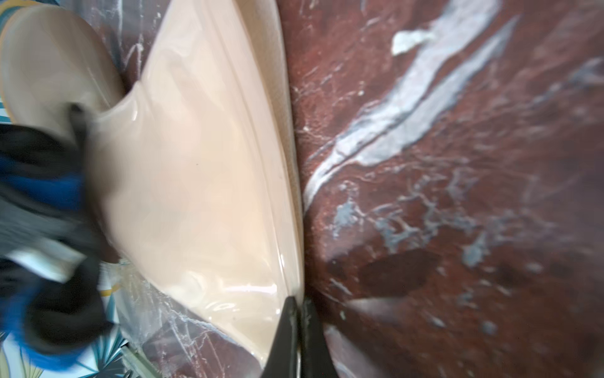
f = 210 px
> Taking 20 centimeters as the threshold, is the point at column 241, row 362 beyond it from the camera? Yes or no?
No.
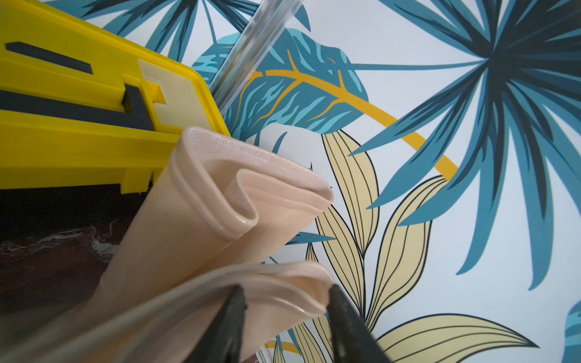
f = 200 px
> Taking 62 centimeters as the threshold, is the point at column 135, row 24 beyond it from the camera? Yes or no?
No.
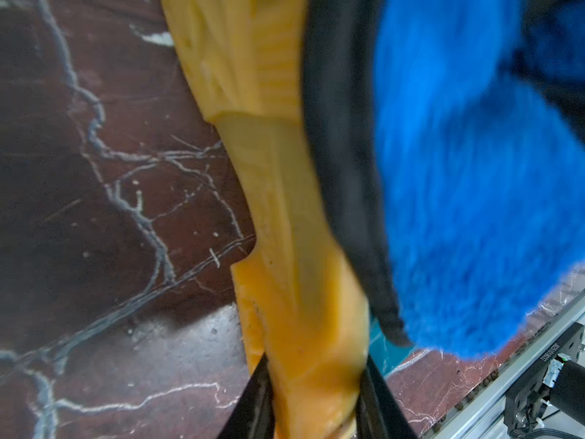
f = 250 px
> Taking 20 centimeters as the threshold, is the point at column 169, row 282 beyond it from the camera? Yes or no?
No.
